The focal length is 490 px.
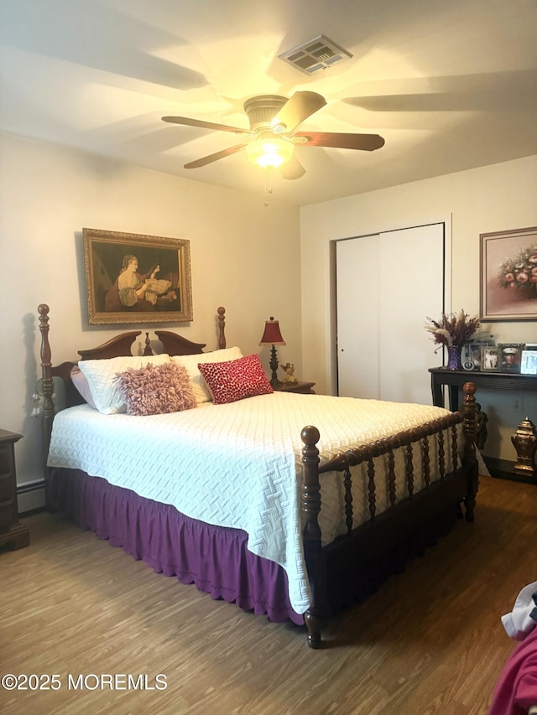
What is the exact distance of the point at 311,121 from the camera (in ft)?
9.90

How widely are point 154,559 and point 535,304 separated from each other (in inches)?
132

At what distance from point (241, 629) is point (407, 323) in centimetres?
327

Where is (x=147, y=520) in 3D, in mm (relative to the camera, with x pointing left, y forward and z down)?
(667, 2676, 900)

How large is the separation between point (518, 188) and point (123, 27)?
3175 mm

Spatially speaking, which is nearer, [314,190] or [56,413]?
[56,413]

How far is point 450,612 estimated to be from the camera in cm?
216

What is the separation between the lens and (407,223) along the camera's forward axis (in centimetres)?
452

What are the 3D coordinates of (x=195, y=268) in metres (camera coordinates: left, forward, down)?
(0.64, 4.32, -0.79)

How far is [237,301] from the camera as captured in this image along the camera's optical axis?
4.70 m

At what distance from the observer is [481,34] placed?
212 centimetres

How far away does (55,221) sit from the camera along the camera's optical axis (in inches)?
134

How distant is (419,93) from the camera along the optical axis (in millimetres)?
2658

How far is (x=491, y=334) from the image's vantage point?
4.09 metres

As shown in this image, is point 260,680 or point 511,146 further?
point 511,146

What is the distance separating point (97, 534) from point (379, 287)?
332cm

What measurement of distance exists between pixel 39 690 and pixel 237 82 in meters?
2.80

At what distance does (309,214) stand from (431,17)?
3.29 m

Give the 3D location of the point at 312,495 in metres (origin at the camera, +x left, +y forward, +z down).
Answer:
(-0.18, 1.94, 0.55)

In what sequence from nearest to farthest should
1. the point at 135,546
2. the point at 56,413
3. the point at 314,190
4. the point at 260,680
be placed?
1. the point at 260,680
2. the point at 135,546
3. the point at 56,413
4. the point at 314,190

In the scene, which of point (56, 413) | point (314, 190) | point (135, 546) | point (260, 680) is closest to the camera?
point (260, 680)

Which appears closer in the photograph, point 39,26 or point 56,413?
point 39,26

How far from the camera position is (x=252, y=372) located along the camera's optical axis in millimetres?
3793
